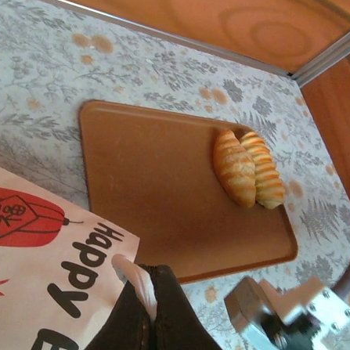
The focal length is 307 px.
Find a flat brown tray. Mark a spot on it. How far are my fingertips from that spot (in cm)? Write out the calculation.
Where the fingertips would meet: pixel (150, 279), depth: about 9.6 cm
Flat brown tray: pixel (161, 199), depth: about 44.3 cm
Forward = object depth - fingertip depth = 44.3 - 9.6 = 34.7 cm
Right of the fingertips: about 2.1 cm
Down from the fingertips: about 0.4 cm
Straight-line distance = sqrt(forward^2 + right^2 + down^2) = sqrt(34.7^2 + 2.1^2 + 0.4^2) = 34.8 cm
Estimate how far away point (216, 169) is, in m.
0.518
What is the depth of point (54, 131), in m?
0.405
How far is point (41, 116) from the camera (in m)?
0.404
